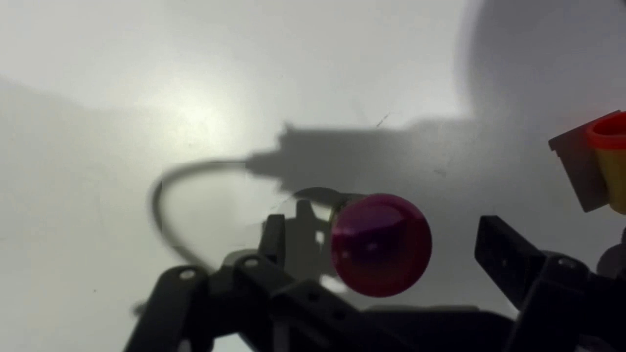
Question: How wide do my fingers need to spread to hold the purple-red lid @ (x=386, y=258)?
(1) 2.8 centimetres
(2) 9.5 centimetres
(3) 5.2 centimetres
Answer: 3

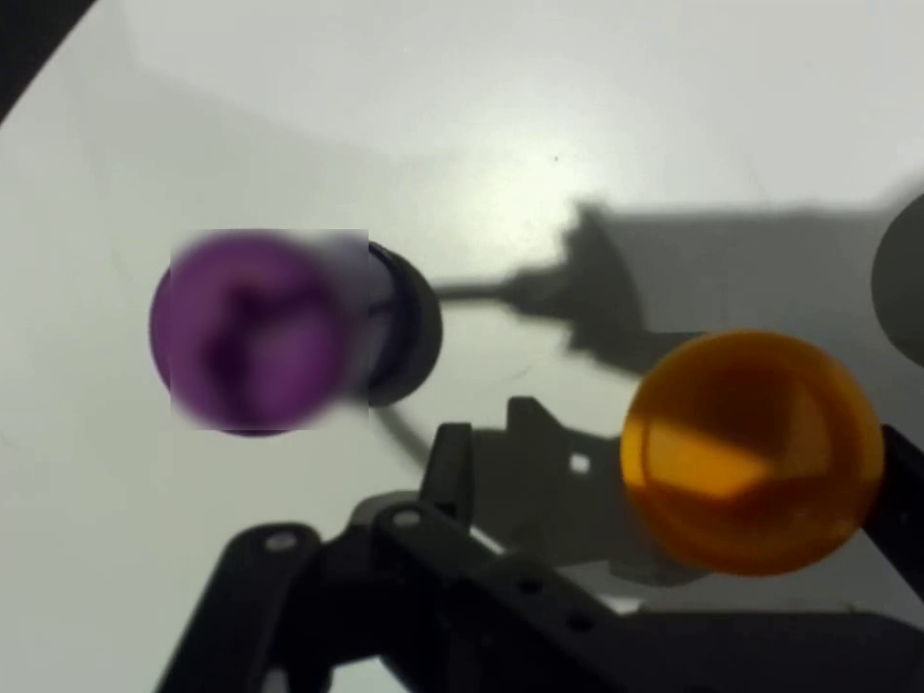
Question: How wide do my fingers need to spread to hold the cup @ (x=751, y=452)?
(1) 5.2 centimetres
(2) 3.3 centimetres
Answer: 1

